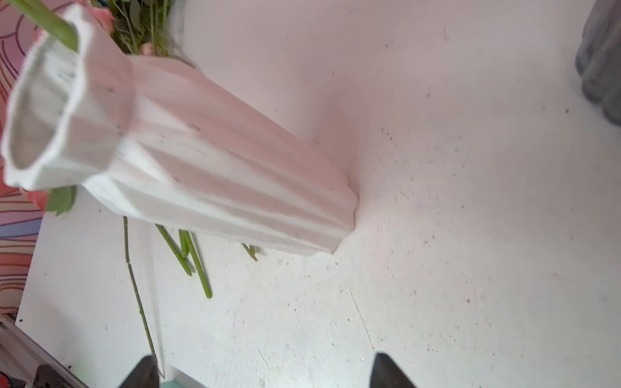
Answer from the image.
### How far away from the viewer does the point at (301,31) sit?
14.9 inches

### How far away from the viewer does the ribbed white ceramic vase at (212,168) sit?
6.1 inches

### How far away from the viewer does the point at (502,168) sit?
10.4 inches

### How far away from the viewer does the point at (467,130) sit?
11.0 inches

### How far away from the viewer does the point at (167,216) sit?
6.3 inches

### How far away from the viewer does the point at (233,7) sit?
17.3 inches

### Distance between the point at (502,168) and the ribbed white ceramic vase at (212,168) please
8.2 inches

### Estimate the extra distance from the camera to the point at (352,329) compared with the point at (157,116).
6.3 inches

